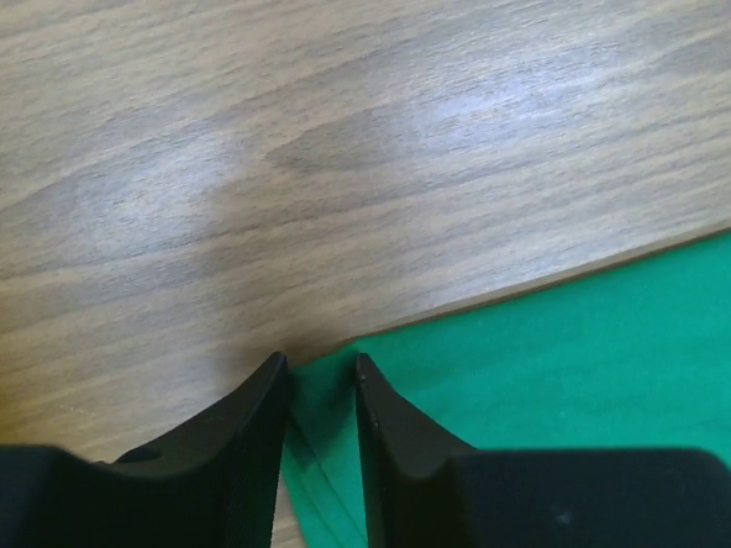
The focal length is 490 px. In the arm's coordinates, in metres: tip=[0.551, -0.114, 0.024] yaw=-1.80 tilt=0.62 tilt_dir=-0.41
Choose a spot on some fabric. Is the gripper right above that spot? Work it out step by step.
Fabric: at (611, 358)
Where the gripper would land: (319, 350)
Gap right in the picture: about 0.100 m
Gap up in the picture: about -0.009 m
Picture right, in the arm's axes = (cos(yaw), sin(yaw)) = (cos(-1.80), sin(-1.80)) = (-0.227, -0.974)
Picture up, in the arm's axes = (-sin(yaw), cos(yaw)) = (0.974, -0.227)
Move = gap right * picture right + gap up * picture up = 0.100 * (-0.227, -0.974) + (-0.009) * (0.974, -0.227) = (-0.031, -0.095) m
New position = tip + move = (0.551, -0.114) + (-0.031, -0.095) = (0.520, -0.209) m
Length of the move = sqrt((-0.031)^2 + (-0.095)^2) = 0.100 m
Lined up (within 0.02 m)? 0.100 >= 0.02, so no
